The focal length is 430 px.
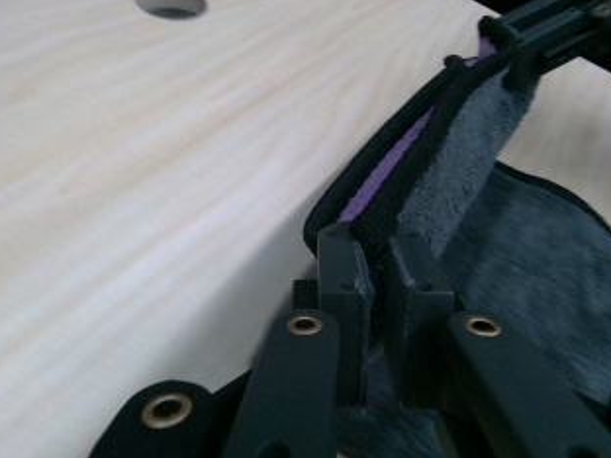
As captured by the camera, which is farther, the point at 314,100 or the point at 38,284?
the point at 314,100

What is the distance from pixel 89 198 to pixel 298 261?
4.05 inches

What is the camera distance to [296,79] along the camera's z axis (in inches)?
11.34

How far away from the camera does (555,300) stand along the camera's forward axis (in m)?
0.213

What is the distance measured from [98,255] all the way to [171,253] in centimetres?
3.0

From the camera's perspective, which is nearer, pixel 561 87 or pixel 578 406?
pixel 578 406

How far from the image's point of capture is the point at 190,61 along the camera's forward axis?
0.919 feet

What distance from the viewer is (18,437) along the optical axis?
0.145 m

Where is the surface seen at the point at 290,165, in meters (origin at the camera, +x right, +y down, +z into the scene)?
(-0.008, -0.036, 0.240)

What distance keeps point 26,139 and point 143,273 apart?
10.0 cm

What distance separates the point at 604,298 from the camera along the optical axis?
21.8 cm

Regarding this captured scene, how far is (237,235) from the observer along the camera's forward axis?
0.678 feet

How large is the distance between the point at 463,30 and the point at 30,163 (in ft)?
1.159

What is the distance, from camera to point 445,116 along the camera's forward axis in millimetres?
158

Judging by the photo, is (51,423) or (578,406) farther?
(51,423)

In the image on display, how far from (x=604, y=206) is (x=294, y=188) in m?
0.206

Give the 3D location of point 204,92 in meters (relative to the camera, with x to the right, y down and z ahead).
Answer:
(-0.061, -0.083, 0.264)

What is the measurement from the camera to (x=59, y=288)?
0.582 ft

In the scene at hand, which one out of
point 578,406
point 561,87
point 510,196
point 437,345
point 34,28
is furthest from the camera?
point 561,87

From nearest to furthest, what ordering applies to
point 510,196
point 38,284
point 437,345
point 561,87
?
1. point 437,345
2. point 38,284
3. point 510,196
4. point 561,87

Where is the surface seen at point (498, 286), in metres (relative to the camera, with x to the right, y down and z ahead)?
(0.099, 0.030, 0.212)

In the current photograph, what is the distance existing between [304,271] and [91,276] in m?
0.091

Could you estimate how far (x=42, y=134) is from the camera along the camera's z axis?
0.224 metres
